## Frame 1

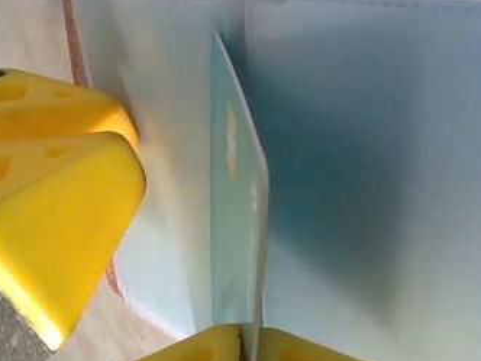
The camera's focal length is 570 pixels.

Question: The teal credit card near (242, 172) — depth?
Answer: The depth is 95 mm.

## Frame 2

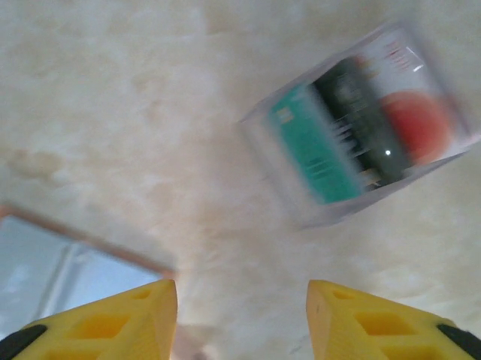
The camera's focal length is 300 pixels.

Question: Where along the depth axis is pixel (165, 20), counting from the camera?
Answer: Approximately 252 mm.

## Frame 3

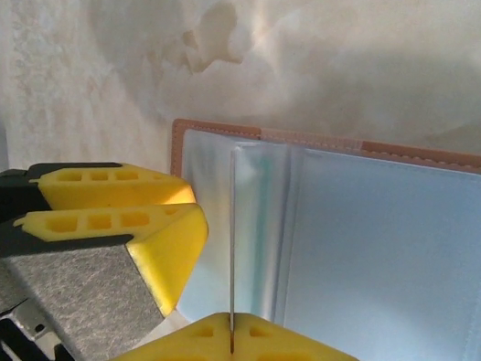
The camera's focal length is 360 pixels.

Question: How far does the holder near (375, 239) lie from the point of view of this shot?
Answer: About 105 mm.

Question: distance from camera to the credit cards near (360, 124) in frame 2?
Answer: Looks like 201 mm.

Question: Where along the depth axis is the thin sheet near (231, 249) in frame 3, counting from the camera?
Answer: It's roughly 161 mm from the lens.

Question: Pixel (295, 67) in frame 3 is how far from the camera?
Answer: About 130 mm from the camera.

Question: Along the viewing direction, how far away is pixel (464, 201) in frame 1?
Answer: Roughly 80 mm.

